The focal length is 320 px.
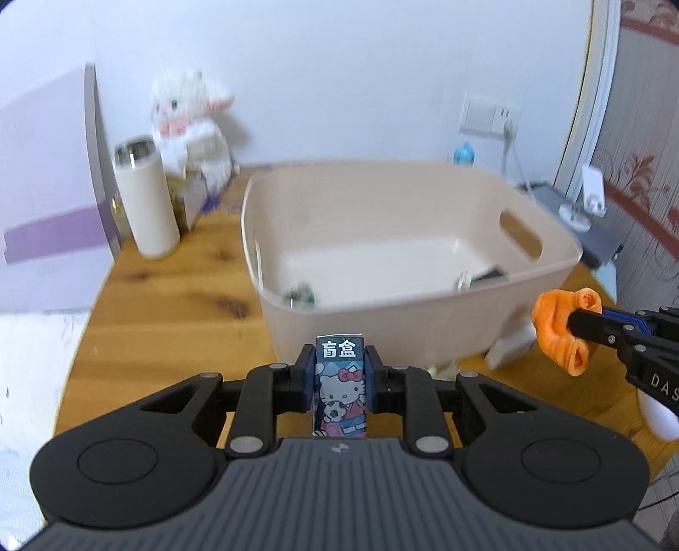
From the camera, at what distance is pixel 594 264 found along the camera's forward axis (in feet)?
1.72

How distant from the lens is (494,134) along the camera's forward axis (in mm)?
647

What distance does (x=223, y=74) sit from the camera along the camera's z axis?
0.47 meters

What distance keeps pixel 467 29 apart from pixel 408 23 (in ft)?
0.45

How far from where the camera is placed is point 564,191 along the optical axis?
0.78 metres

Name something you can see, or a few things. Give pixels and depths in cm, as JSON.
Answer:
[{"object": "white box", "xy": [509, 346], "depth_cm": 26.0}, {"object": "white plush toy", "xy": [193, 123], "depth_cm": 42.9}, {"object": "wooden table", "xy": [170, 318], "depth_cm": 30.2}, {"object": "beige plastic tub", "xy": [425, 314], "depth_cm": 19.2}, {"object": "cream flask", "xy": [147, 199], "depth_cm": 32.2}, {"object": "small Hello Kitty box", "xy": [340, 388], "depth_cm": 12.0}]

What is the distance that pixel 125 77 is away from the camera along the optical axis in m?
0.41

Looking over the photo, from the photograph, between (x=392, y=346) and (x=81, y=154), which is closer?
(x=392, y=346)

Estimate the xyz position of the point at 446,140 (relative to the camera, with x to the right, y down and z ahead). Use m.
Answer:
(0.241, -0.310, 0.648)

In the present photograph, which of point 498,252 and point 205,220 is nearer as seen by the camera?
point 498,252

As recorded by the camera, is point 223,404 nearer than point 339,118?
Yes

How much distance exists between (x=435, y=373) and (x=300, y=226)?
21.2 cm

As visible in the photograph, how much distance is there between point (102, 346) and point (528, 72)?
94.5 cm

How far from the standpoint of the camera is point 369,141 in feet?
2.04

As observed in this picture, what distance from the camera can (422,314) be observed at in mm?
192

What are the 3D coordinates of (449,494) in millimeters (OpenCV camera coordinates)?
(19, 39, 44)

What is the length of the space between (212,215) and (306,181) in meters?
0.21

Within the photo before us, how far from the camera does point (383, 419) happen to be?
0.777 ft
